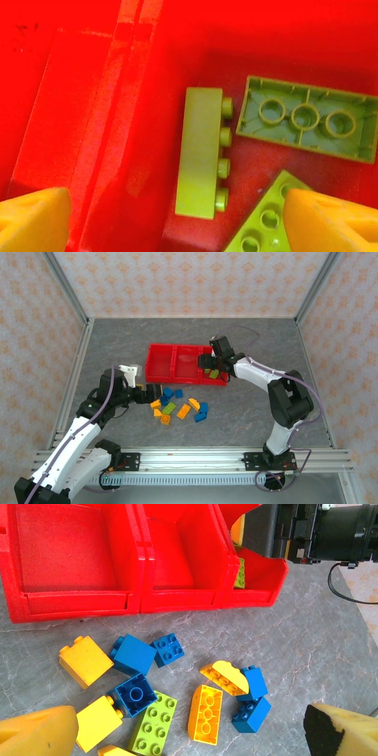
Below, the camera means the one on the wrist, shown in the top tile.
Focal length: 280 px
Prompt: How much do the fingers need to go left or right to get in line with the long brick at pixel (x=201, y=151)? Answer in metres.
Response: right: 0.012 metres

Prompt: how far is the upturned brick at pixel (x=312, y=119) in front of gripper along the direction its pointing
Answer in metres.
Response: 0.051 metres

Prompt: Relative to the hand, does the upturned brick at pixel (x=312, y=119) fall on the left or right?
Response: right

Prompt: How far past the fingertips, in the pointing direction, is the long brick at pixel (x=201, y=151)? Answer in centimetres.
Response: 4.5 centimetres

